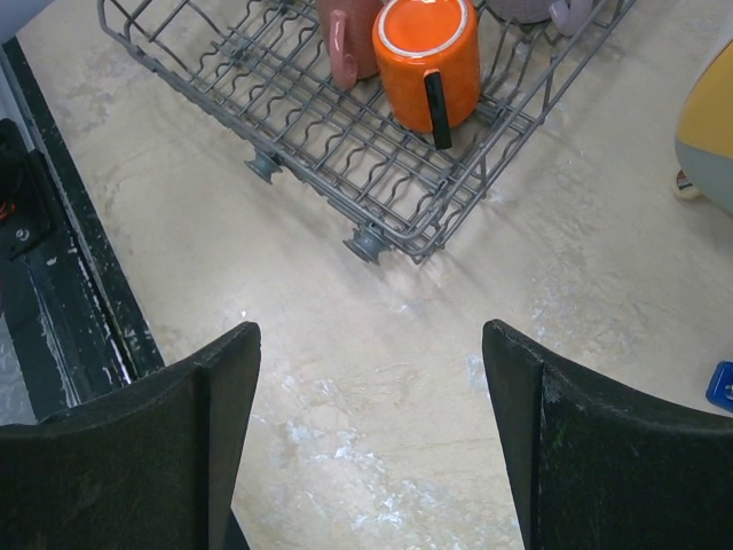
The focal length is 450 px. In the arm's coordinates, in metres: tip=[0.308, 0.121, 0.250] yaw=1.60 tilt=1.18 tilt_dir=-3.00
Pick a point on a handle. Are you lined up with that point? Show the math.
Handle: pixel (433, 83)
Going straight down, the gripper lands at: (450, 374)
Offset right in the picture ≈ 0.007 m, ignoring height (the point only appears left of the landing spot because of the viewpoint)
Offset up in the picture ≈ 0.214 m
Picture right, in the arm's axes = (cos(yaw), sin(yaw)) = (cos(1.60), sin(1.60)) = (-0.029, 1.000)
Picture up, in the arm's axes = (-sin(yaw), cos(yaw)) = (-1.000, -0.029)
Move = offset right × picture right + offset up × picture up = 0.007 × (-0.029, 1.000) + 0.214 × (-1.000, -0.029) = (-0.214, 0.001) m
New position = tip + move = (0.308, 0.121) + (-0.214, 0.001) = (0.094, 0.122) m
Distance to move = √((-0.214)² + 0.001²) = 0.214 m
Lined up (within 0.02 m)? 0.214 ≥ 0.02, so no
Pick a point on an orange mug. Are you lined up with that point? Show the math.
Orange mug: pixel (426, 39)
Going straight down, the gripper lands at: (450, 374)
Offset right in the picture ≈ 0.005 m, ignoring height (the point only appears left of the landing spot because of the viewpoint)
Offset up in the picture ≈ 0.246 m
Picture right, in the arm's axes = (cos(yaw), sin(yaw)) = (cos(1.60), sin(1.60)) = (-0.029, 1.000)
Picture up, in the arm's axes = (-sin(yaw), cos(yaw)) = (-1.000, -0.029)
Move = offset right × picture right + offset up × picture up = 0.005 × (-0.029, 1.000) + 0.246 × (-1.000, -0.029) = (-0.246, -0.002) m
New position = tip + move = (0.308, 0.121) + (-0.246, -0.002) = (0.062, 0.119) m
Distance to move = √((-0.246)² + (-0.002)²) = 0.246 m
Lined up (within 0.02 m)? 0.246 ≥ 0.02, so no
